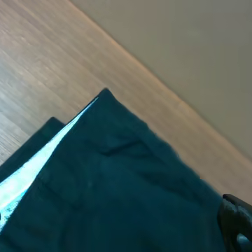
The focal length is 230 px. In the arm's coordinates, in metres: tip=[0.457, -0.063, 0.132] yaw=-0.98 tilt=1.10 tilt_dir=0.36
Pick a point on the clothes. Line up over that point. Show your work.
Clothes: at (111, 161)
Going straight down, the gripper lands at: (42, 244)
Error right in the image ≈ 0.066 m
Error up in the image ≈ 0.095 m
Image right, in the arm's axes = (cos(yaw), sin(yaw)) = (cos(-0.98), sin(-0.98)) = (0.557, -0.830)
Image up, in the arm's axes = (-sin(yaw), cos(yaw)) = (0.830, 0.557)
Move = error right × image right + error up × image up = 0.066 × (0.557, -0.830) + 0.095 × (0.830, 0.557) = (0.116, -0.002) m
Goal = tip + move = (0.457, -0.063) + (0.116, -0.002) = (0.573, -0.065) m
Length of the move = √(0.116² + (-0.002)²) = 0.116 m
Already lined up (within 0.02 m)? 0.116 ≥ 0.02, so no
